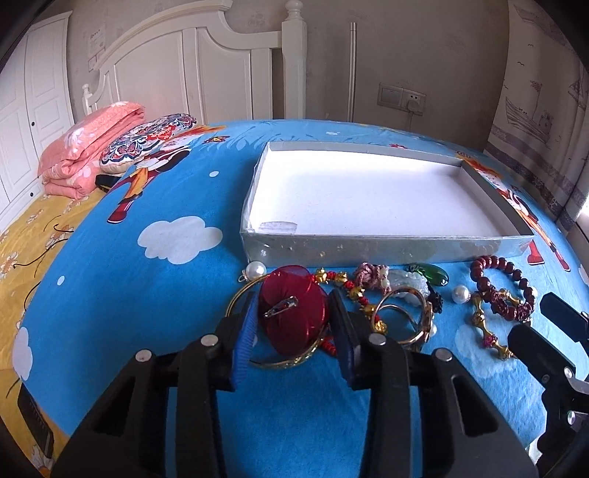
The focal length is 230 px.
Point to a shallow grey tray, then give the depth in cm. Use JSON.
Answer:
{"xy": [368, 246], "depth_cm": 14.3}

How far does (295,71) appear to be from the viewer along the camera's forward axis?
61.8 centimetres

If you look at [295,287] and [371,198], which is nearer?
[295,287]

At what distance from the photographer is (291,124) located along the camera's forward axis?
1.378 ft

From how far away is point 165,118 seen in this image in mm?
634

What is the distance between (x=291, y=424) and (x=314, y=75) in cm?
90.9

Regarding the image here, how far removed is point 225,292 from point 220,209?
97 millimetres

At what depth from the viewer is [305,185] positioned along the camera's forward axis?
234 mm

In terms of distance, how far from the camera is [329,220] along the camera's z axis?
0.196 metres

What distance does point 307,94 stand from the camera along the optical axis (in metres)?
0.720

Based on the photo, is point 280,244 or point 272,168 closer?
point 280,244

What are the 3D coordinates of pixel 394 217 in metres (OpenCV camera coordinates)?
(0.095, -0.023, 0.199)

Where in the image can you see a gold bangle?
(235,298)

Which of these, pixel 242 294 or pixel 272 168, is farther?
pixel 272 168

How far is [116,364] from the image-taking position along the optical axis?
0.320 feet

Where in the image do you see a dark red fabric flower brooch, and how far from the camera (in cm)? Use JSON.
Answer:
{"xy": [295, 313], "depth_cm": 10.7}

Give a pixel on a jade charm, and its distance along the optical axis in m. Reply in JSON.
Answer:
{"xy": [409, 281], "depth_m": 0.133}

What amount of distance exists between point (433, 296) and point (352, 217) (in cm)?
10.0

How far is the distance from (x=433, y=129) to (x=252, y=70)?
0.710 meters

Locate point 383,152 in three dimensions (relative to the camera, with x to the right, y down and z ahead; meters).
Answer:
(0.117, -0.119, 0.266)

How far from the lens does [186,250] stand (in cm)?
17.2
